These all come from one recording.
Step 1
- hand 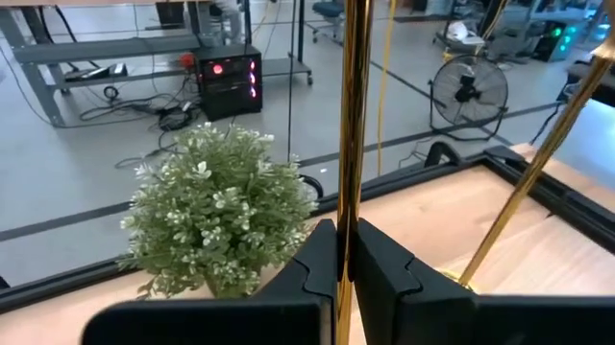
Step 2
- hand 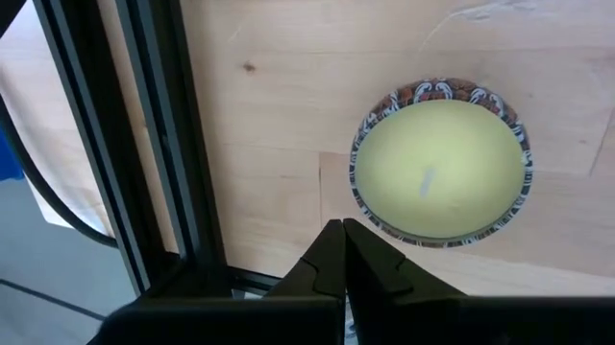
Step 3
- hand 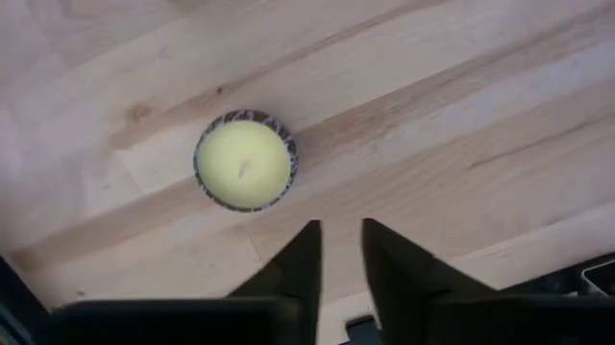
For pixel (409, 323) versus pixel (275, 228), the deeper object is pixel (275, 228).
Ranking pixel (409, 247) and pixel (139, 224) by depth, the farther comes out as pixel (139, 224).
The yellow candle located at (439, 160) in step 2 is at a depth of 0.11 m.
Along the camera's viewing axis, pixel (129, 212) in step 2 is 0.21 m out.
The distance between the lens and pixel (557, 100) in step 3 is 0.21 m.
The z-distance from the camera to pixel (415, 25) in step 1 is 5.26 m.
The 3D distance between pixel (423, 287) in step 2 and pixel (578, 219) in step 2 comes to 0.12 m.
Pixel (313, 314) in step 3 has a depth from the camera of 0.07 m.
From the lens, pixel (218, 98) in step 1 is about 2.40 m away.
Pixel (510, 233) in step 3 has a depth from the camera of 0.24 m.
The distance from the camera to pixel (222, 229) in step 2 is 0.22 m.
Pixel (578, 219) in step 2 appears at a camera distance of 0.13 m.
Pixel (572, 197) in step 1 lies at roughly 0.56 m from the camera.
